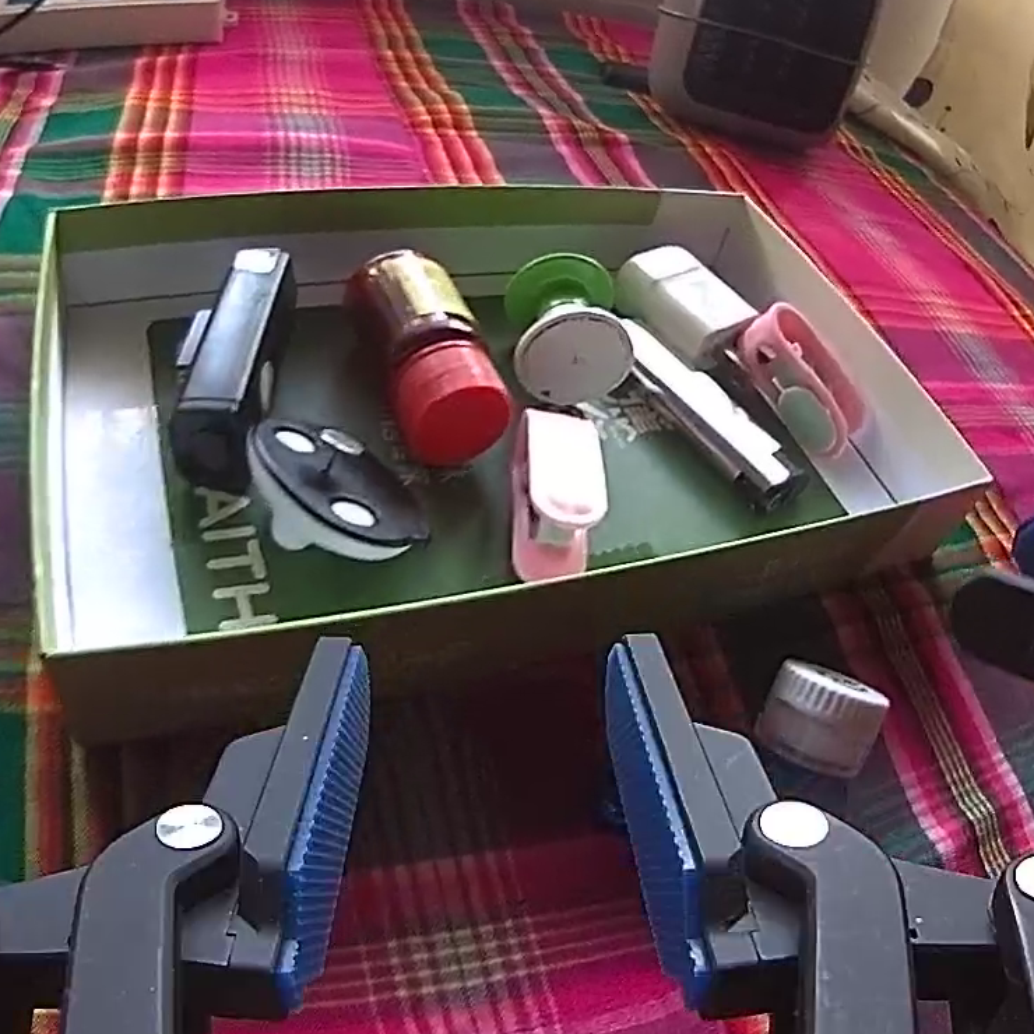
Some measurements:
If the robot picked up the shallow green-and-white box at (x=151, y=565), which horizontal direction would it need to carry it to reach the red cap at (x=447, y=394)?
right
Direction in the image for moving the red cap at (x=447, y=394) to the shallow green-and-white box at (x=151, y=565)? Answer up or down.
down
Is the gripper opening of 0.014m too narrow to fit around the red cap at (x=447, y=394)? True or false?
true
